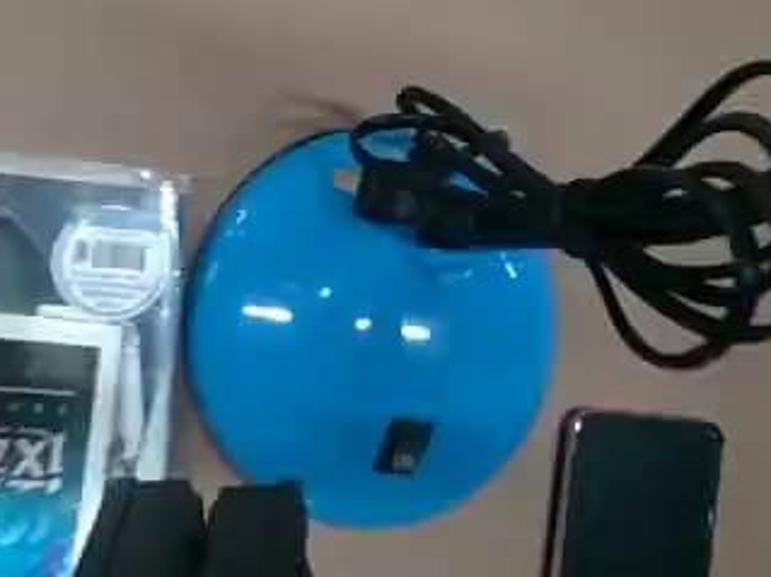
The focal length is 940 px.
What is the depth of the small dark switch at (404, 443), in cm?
30.8
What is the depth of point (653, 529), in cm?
36.5
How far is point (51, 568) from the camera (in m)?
0.281
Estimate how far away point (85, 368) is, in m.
0.285
